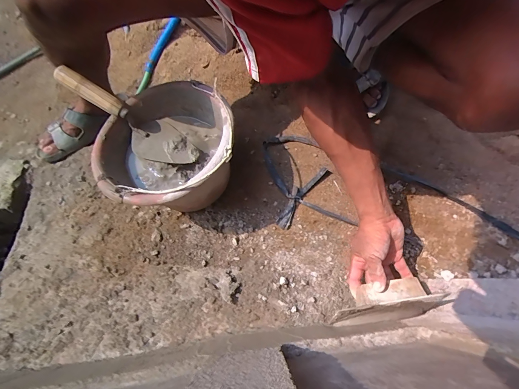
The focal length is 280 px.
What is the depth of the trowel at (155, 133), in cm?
52.1
